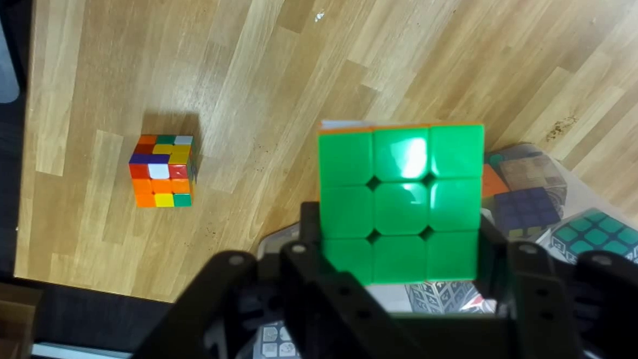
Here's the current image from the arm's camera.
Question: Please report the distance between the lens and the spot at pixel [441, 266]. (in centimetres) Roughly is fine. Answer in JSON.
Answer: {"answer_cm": 15}

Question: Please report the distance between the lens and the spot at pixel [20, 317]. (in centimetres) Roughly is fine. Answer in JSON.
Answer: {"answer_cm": 156}

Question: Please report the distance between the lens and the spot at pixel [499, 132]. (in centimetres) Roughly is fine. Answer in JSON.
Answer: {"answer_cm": 48}

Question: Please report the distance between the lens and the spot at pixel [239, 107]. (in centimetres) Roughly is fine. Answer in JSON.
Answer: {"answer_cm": 42}

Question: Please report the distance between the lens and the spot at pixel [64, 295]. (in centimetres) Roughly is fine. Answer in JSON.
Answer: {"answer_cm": 164}

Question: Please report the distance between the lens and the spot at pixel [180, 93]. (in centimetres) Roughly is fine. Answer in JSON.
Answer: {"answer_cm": 40}

